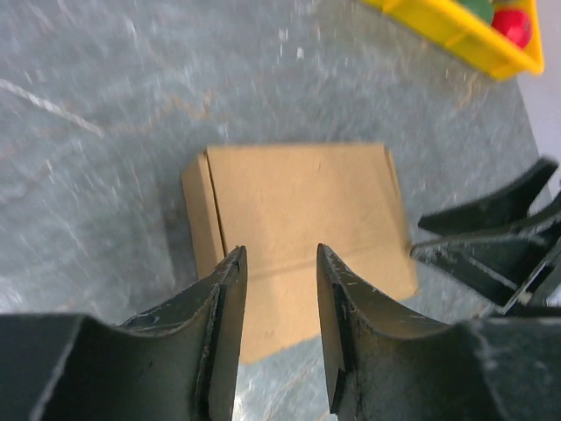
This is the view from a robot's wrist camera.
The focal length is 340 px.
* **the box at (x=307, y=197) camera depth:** 25.6 cm.
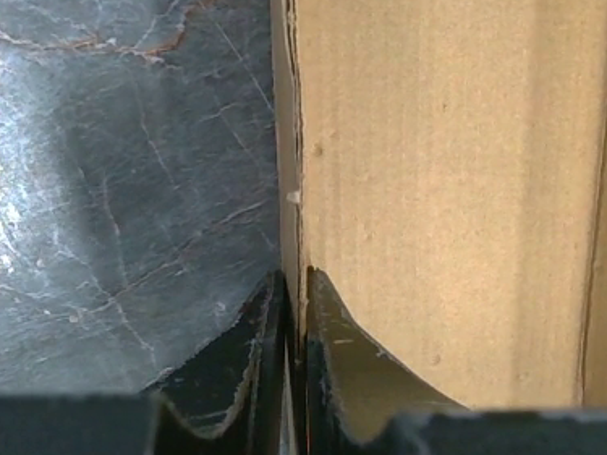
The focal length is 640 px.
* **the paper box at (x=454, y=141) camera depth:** 15.1 cm.
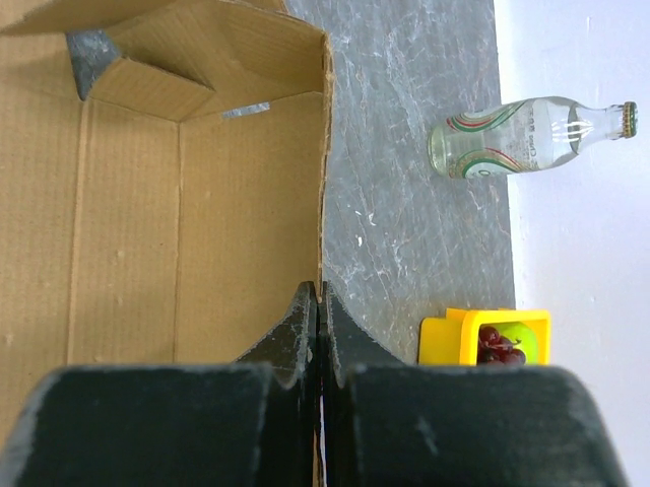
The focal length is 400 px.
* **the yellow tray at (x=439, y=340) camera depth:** 38.0 cm.
